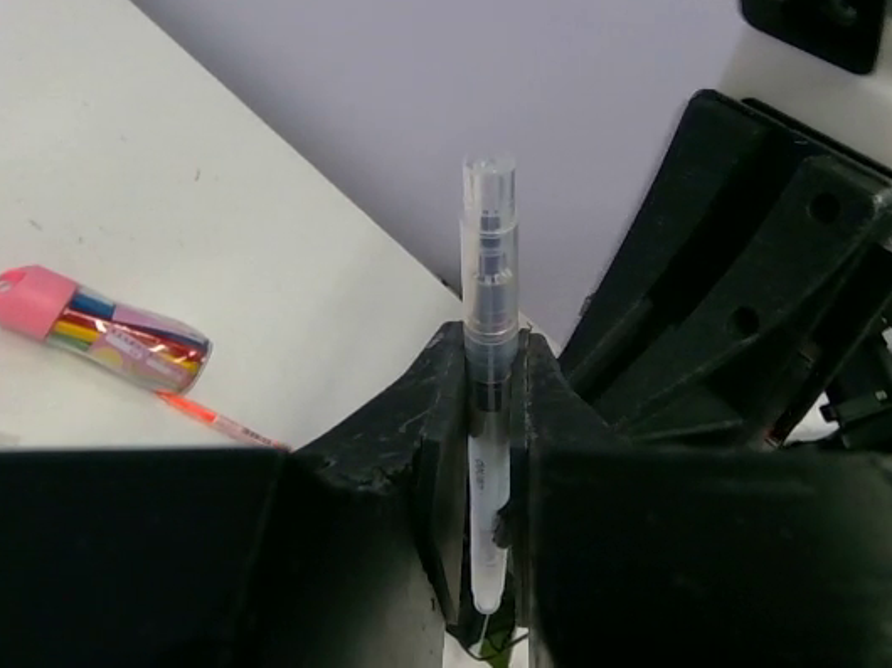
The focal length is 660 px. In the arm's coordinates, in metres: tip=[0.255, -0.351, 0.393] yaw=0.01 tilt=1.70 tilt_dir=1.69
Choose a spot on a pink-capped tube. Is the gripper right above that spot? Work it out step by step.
Pink-capped tube: pixel (100, 328)
Spot straight below the gripper: below the image
Error right in the image ~ -0.065 m
Error up in the image ~ 0.195 m
Image right, in the arm's axes = (cos(yaw), sin(yaw)) = (cos(0.01), sin(0.01)) = (1.000, 0.010)
Image up, in the arm's axes = (-sin(yaw), cos(yaw)) = (-0.010, 1.000)
Move = error right * image right + error up * image up = -0.065 * (1.000, 0.010) + 0.195 * (-0.010, 1.000) = (-0.067, 0.194) m
Target = tip + move = (0.255, -0.351) + (-0.067, 0.194) = (0.188, -0.157) m
Distance to move = sqrt((-0.067)**2 + 0.194**2) = 0.205 m
Lined up (within 0.02 m)? 0.205 >= 0.02, so no
